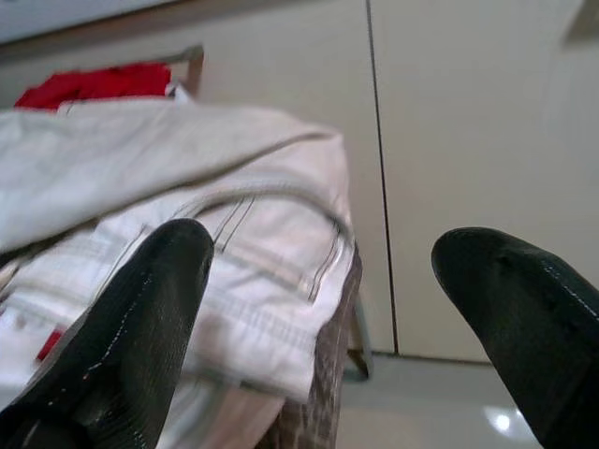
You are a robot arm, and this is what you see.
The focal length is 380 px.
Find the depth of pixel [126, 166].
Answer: Roughly 9 inches.
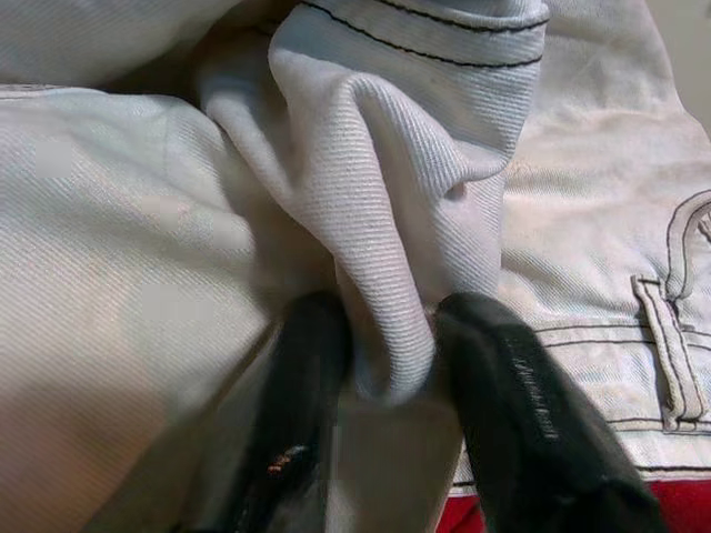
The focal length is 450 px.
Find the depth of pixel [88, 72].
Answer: Roughly 4 inches.
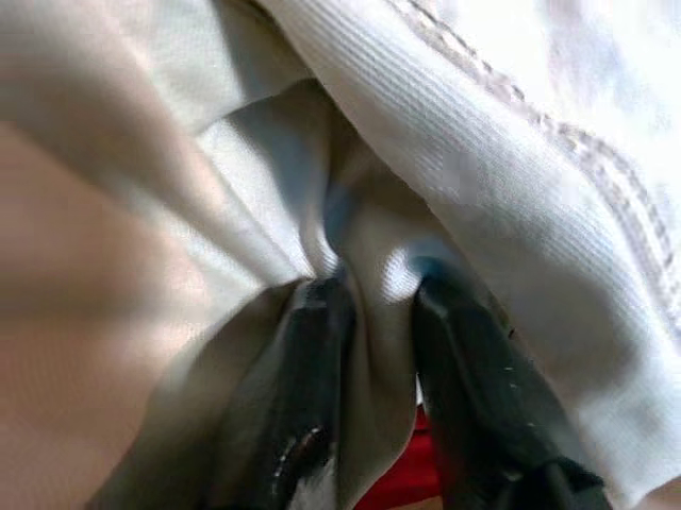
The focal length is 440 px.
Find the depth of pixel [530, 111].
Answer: Roughly 3 inches.
